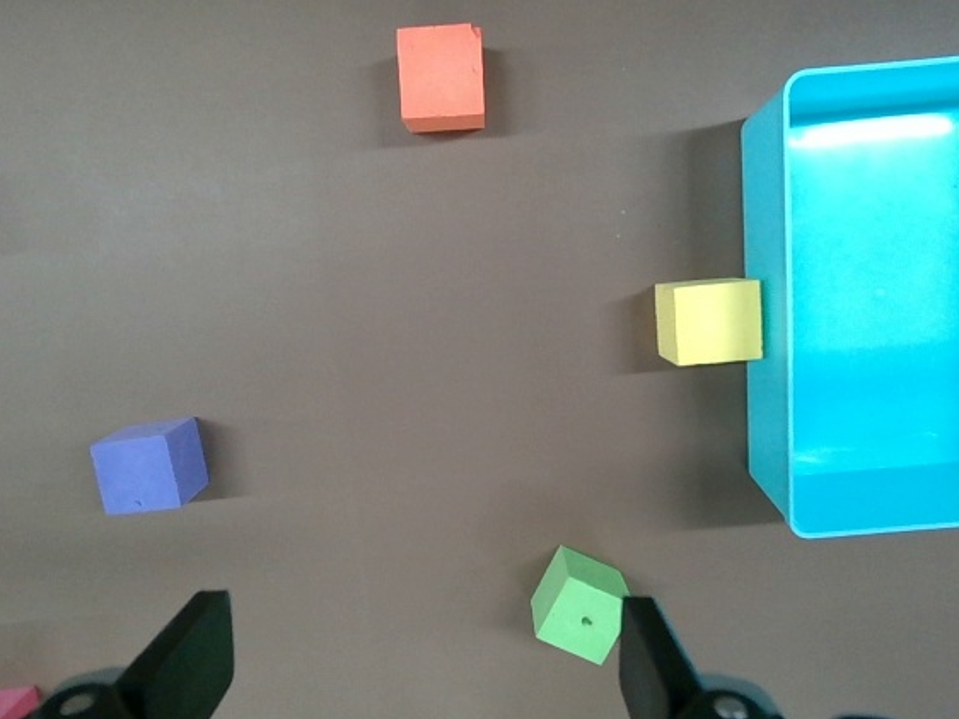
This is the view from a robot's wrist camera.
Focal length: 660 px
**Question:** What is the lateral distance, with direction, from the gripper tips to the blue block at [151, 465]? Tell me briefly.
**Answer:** Around 9.5 inches to the left.

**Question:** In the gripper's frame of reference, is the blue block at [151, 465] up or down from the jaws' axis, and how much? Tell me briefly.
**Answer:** It's 2.2 inches down.

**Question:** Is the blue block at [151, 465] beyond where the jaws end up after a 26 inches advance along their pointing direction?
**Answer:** nope

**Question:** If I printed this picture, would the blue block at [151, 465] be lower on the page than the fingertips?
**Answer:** Nope.

